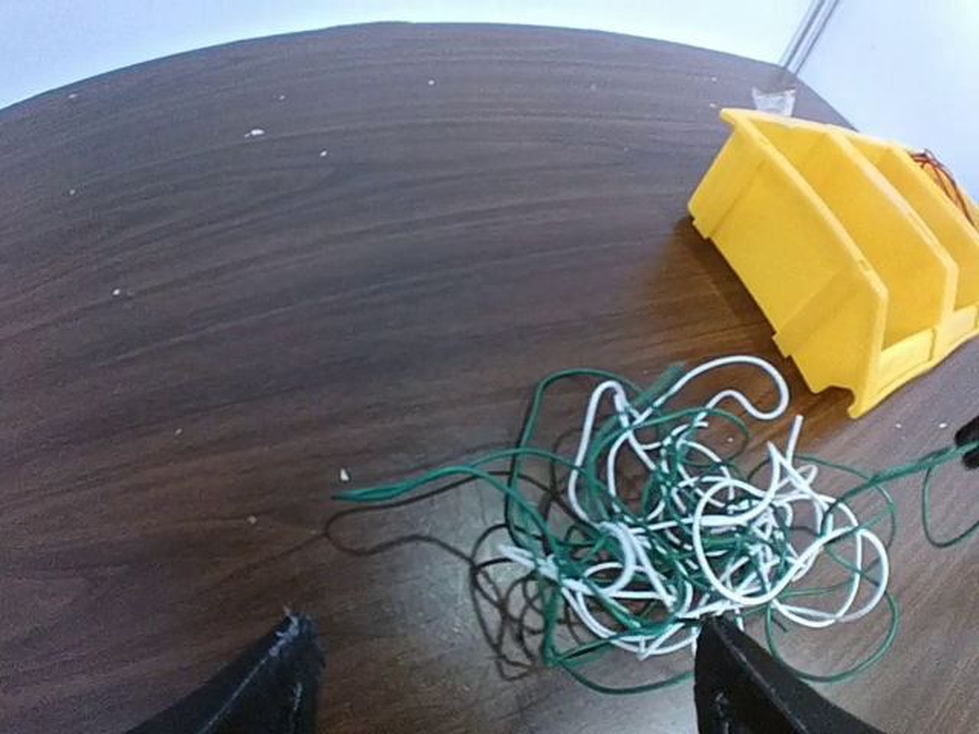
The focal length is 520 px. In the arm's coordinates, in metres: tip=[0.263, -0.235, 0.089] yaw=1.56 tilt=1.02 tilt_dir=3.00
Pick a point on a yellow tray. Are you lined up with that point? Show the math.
Yellow tray: at (854, 253)
Where the gripper would land if lowered vertically: (461, 663)
Error right in the image ≈ 0.166 m
Error up in the image ≈ 0.156 m
Image right, in the arm's axes = (cos(yaw), sin(yaw)) = (cos(1.56), sin(1.56)) = (0.011, 1.000)
Image up, in the arm's axes = (-sin(yaw), cos(yaw)) = (-1.000, 0.011)
Move = error right × image right + error up × image up = 0.166 × (0.011, 1.000) + 0.156 × (-1.000, 0.011) = (-0.154, 0.168) m
Goal = tip + move = (0.263, -0.235) + (-0.154, 0.168) = (0.109, -0.067) m
Distance to move = √((-0.154)² + 0.168²) = 0.228 m
Lined up (within 0.02 m)? 0.228 ≥ 0.02, so no
